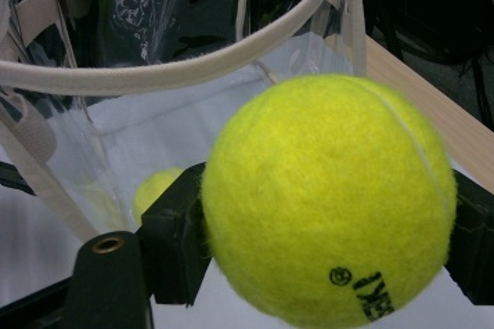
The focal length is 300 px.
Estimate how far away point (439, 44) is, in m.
1.474
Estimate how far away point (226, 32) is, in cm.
35.3
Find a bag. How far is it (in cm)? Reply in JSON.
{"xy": [115, 114], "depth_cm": 38.9}
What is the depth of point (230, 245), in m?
0.070
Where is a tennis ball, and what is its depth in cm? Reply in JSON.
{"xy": [328, 184], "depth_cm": 6.1}
